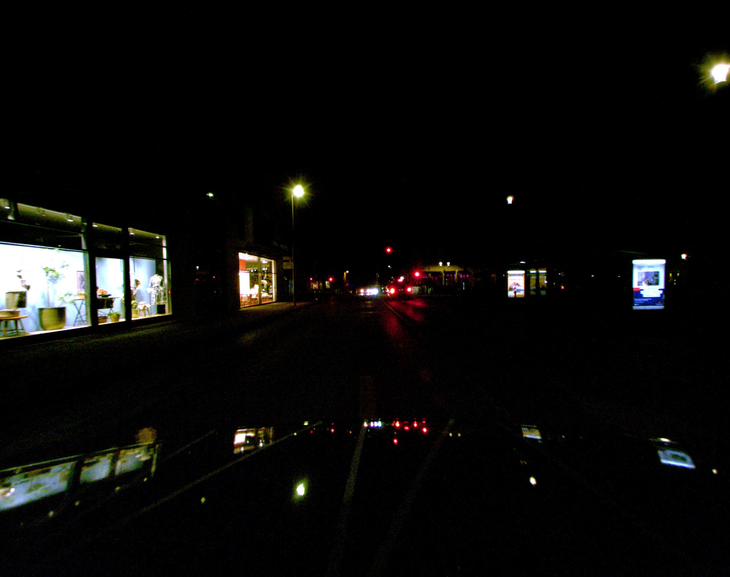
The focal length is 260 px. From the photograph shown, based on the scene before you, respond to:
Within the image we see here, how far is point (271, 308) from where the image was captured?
17.2 metres

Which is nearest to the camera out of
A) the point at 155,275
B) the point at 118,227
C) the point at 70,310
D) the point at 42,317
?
the point at 42,317

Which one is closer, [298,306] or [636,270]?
[636,270]

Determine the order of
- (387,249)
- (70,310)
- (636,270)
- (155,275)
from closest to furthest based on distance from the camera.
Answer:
(70,310) → (636,270) → (155,275) → (387,249)

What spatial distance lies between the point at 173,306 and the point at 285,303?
11.0 m

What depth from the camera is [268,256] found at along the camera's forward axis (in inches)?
754

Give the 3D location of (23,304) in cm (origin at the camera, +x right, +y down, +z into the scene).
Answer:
(-872, 35, 653)

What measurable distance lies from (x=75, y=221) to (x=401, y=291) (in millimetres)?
20344

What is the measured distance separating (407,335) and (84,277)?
967 centimetres

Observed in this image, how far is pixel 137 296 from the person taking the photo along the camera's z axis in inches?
394

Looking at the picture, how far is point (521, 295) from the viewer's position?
59.2 feet

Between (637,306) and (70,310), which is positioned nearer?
(70,310)

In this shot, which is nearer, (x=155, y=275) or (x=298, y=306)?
(x=155, y=275)

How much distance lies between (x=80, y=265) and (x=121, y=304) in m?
1.58

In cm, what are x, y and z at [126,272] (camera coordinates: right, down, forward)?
(-812, -64, 867)

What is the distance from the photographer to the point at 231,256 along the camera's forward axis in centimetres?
1495

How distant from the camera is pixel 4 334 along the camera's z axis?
606 cm

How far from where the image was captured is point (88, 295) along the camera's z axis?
24.8 ft

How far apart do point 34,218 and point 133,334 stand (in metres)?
4.05

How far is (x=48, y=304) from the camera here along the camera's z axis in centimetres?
725

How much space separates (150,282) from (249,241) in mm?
7644

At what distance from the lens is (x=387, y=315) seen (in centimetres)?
1361

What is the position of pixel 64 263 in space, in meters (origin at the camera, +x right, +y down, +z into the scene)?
(-9.02, -0.82, 7.65)
